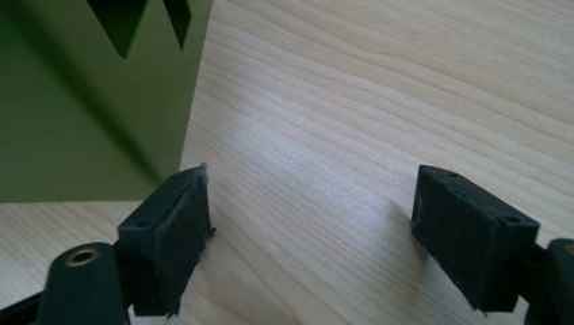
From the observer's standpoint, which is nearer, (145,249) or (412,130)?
(145,249)

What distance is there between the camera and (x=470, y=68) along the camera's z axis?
159 millimetres

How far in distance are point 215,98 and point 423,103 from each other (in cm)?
10.5

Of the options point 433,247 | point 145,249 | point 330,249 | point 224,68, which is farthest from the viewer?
point 224,68

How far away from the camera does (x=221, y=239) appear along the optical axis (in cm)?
11.9

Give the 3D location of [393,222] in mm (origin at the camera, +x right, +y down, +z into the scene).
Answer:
(44, 25, 121)

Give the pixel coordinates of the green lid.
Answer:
[94,102]

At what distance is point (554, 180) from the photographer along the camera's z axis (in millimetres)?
128

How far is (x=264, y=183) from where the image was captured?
130 mm

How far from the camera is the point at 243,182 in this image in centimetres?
13.0

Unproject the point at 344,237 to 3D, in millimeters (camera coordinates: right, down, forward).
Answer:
(23, 30, 118)

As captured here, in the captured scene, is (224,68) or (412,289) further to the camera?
(224,68)

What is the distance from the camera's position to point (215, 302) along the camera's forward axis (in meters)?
0.108

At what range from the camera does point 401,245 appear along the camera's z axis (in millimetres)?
117

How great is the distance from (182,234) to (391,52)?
0.148 m

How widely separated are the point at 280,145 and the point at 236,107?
0.103 feet

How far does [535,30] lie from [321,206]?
0.170 meters

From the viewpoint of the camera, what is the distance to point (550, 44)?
16.7 centimetres
